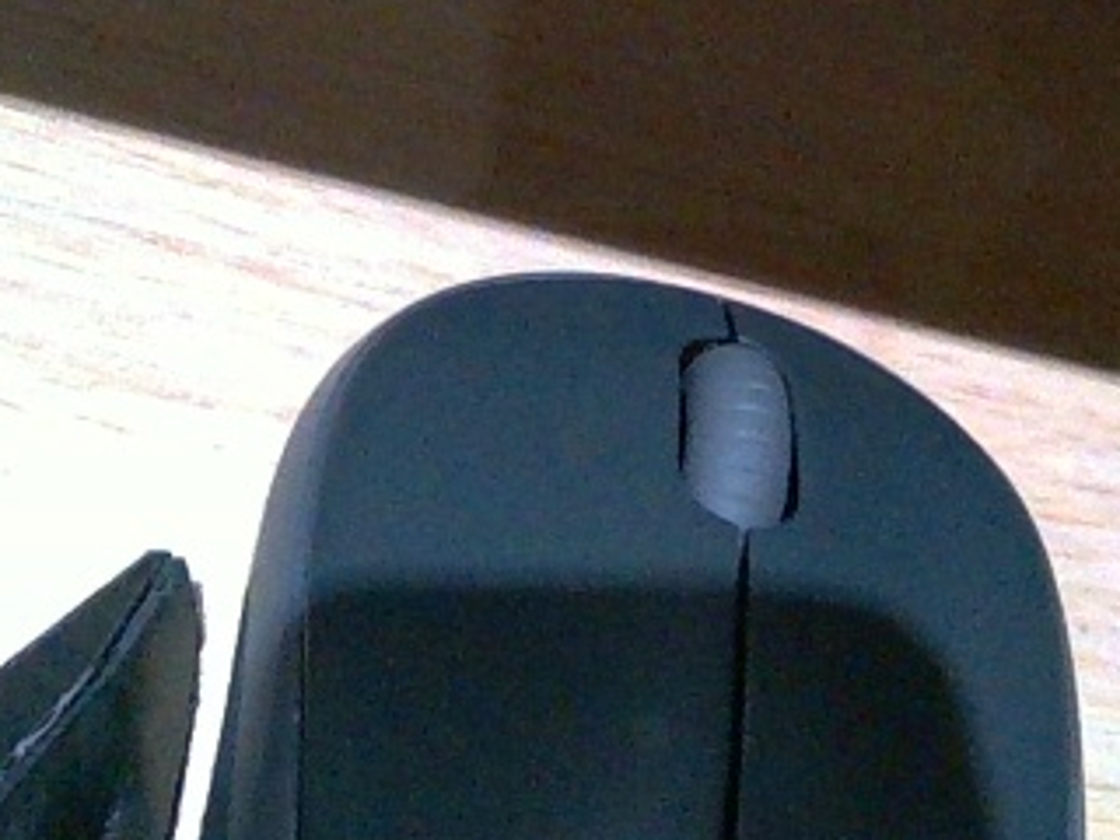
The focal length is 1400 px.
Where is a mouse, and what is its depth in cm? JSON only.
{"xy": [635, 778], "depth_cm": 8.3}
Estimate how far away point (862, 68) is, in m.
0.152
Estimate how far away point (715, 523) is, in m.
0.094
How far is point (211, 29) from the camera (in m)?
0.135
